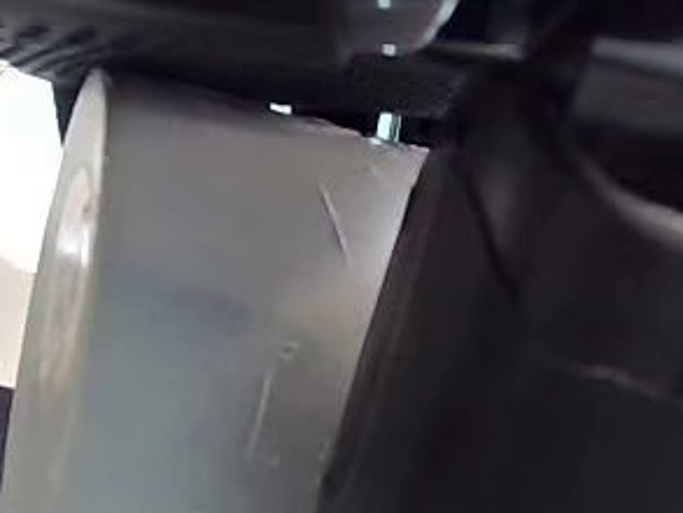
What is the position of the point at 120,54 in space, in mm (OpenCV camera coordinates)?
(-23, -21, 75)

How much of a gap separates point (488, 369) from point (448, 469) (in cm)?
1.0

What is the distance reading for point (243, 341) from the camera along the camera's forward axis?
8.1 centimetres

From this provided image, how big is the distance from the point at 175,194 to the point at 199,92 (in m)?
0.014

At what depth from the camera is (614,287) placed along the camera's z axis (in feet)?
0.175

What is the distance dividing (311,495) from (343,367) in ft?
0.055

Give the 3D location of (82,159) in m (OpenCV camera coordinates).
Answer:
(-0.030, -0.011, 0.083)

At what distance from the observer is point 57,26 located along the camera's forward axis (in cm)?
6.5

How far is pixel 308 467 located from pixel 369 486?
18 mm

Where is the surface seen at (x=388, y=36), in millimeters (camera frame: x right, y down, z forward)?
(4, -18, 60)

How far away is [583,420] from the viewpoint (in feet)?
0.185

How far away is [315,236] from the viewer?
0.084 m

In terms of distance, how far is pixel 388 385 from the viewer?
6.6 cm

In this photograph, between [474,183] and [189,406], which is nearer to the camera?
[474,183]

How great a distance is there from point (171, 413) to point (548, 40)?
0.055 m

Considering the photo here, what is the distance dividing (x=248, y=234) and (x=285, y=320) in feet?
0.036

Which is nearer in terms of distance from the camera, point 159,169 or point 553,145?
point 553,145

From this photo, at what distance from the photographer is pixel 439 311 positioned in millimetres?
61

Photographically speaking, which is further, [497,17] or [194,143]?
[194,143]

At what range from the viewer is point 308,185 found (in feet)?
0.276

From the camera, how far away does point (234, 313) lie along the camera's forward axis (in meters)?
0.080
